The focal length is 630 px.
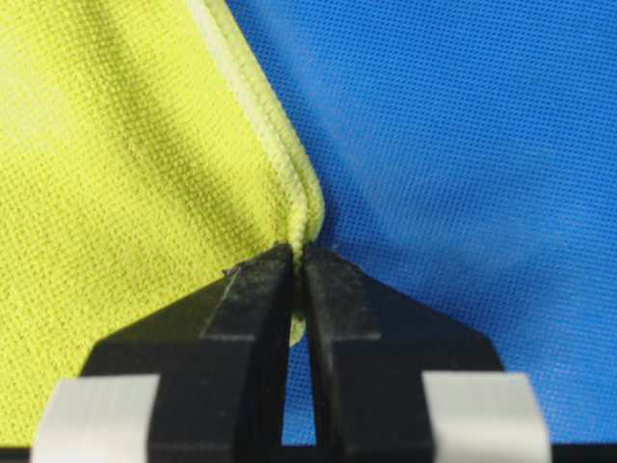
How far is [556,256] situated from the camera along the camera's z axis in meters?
0.172

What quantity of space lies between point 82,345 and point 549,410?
5.00 inches

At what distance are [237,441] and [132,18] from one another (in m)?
0.128

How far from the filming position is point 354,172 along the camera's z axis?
0.171 meters

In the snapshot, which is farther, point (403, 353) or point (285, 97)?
point (285, 97)

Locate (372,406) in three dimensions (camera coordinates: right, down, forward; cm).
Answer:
(0.8, 2.0, 7.7)

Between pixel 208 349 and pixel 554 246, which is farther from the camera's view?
pixel 554 246

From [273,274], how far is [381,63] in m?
0.077

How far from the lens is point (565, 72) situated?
172 mm

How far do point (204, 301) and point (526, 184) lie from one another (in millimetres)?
105

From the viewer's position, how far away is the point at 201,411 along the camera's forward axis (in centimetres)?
7.6

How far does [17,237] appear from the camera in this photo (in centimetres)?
16.2

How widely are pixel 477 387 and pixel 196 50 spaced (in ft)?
0.405

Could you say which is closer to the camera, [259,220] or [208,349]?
[208,349]

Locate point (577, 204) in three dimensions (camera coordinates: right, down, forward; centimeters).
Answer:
(7.5, -1.0, 17.2)

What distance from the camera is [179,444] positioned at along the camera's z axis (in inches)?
2.86

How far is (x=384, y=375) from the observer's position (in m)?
0.080

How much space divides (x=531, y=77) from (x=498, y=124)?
1.6 centimetres

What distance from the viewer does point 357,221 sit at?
0.171 meters

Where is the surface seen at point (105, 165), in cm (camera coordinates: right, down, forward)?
(-5.2, -1.9, 16.2)

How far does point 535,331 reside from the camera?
172mm
